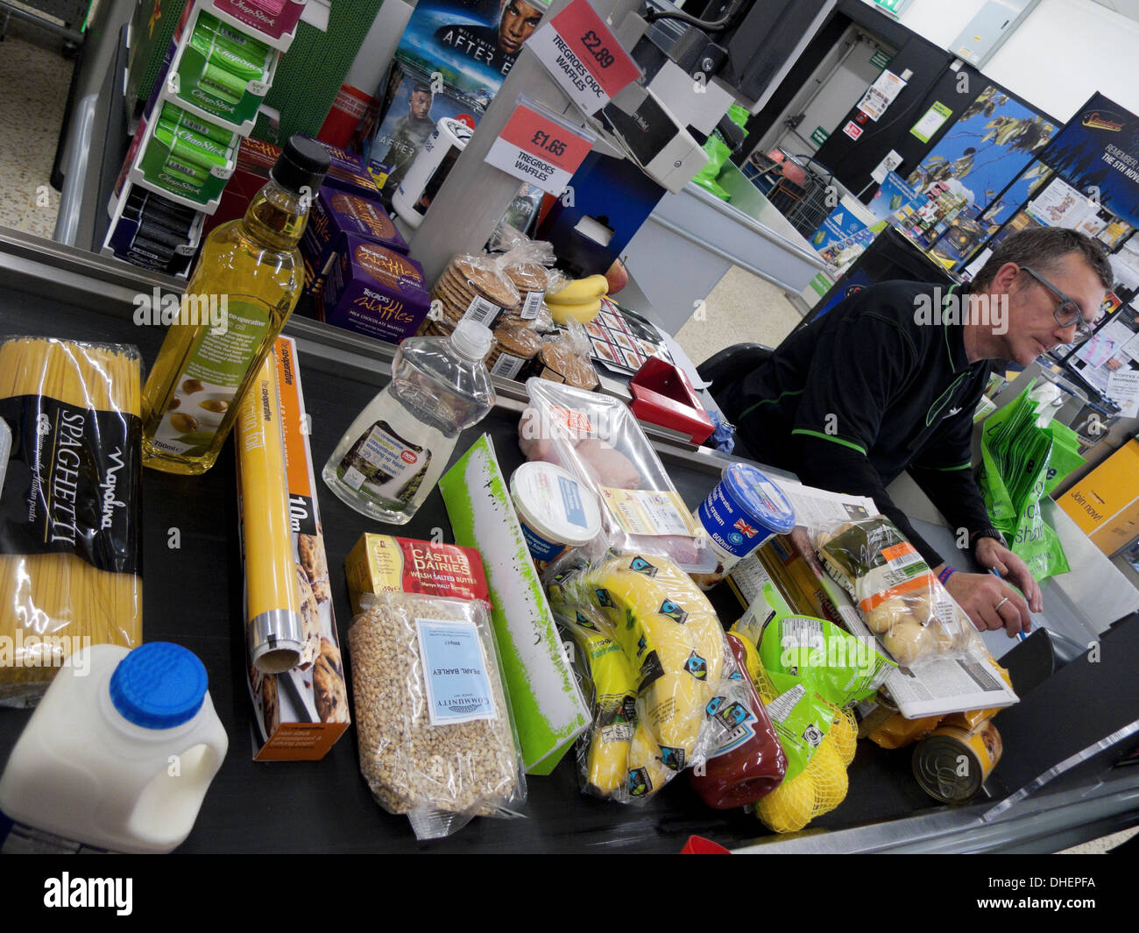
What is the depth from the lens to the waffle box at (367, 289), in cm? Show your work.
Edge pixels: (324, 277), (429, 309)
Real span across the line of sight ~ 20.2 cm
Span in the image = sqrt((429 - 324)**2 + (309 - 277)**2) = 110 px
Focal length ~ 730 px
Depth = focal length * real span / span in the image = 730 * 20.2 / 110 = 134.1 cm
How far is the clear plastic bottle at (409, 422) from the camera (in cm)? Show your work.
Edge pixels: (478, 322), (358, 512)
Real span across the line of sight ~ 32.1 cm
Span in the image = sqrt((478 - 358)**2 + (512 - 322)**2) = 225 px
Depth = focal length * real span / span in the image = 730 * 32.1 / 225 = 104.1 cm
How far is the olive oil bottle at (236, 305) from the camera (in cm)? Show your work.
Edge pixels: (306, 137), (168, 471)
Real span across the line of sight ~ 41.6 cm
Span in the image = sqrt((306 - 168)**2 + (471 - 137)**2) = 361 px
Depth = focal length * real span / span in the image = 730 * 41.6 / 361 = 84.1 cm
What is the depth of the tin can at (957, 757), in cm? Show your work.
Edge pixels: (911, 759), (1000, 759)
Real span across the line of sight ~ 16.0 cm
Span in the image = 1000 - 911 = 89 px
Depth = focal length * real span / span in the image = 730 * 16.0 / 89 = 131.2 cm
